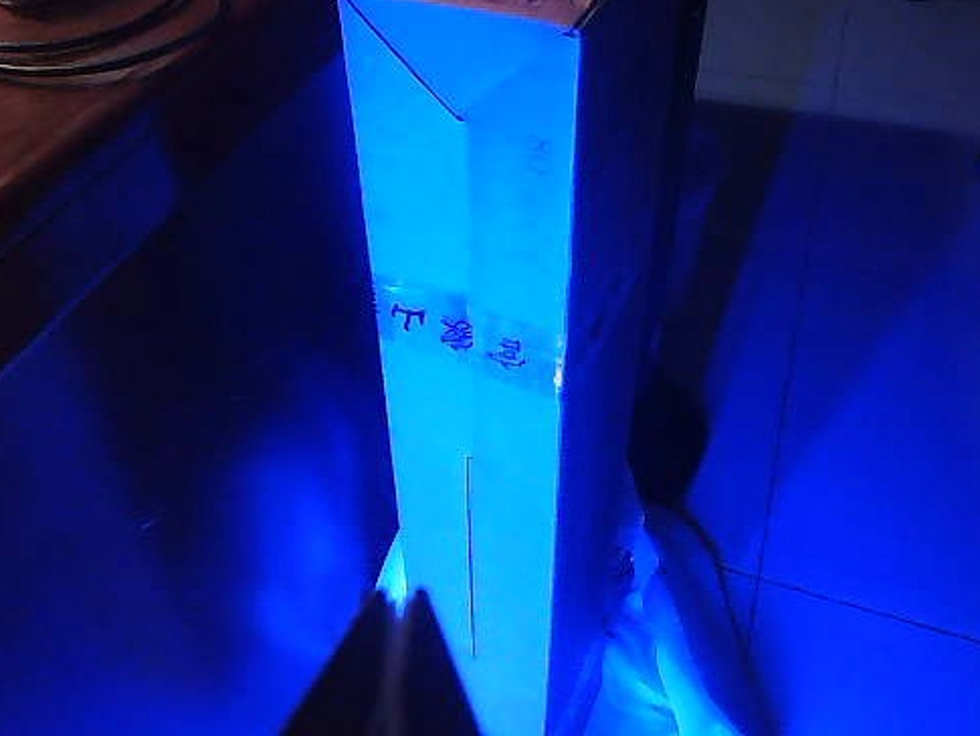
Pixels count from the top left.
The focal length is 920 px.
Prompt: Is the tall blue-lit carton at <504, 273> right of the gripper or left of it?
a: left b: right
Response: b

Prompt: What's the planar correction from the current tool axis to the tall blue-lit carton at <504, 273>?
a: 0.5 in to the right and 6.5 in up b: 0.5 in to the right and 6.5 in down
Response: b

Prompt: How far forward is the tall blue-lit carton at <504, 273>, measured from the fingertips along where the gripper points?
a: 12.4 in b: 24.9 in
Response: a

